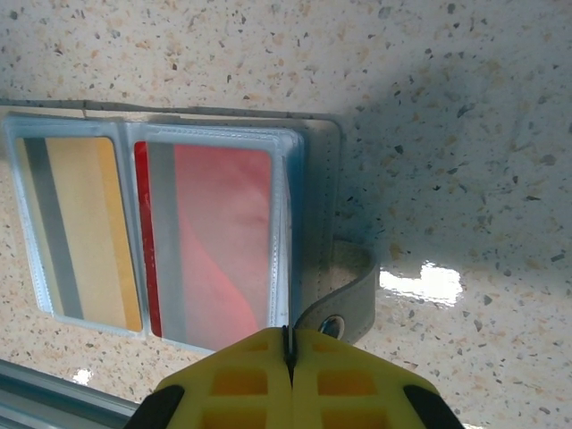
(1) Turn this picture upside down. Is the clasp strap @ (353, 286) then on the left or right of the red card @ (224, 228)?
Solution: Left.
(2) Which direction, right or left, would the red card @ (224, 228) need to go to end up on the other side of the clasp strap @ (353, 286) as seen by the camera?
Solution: Right.
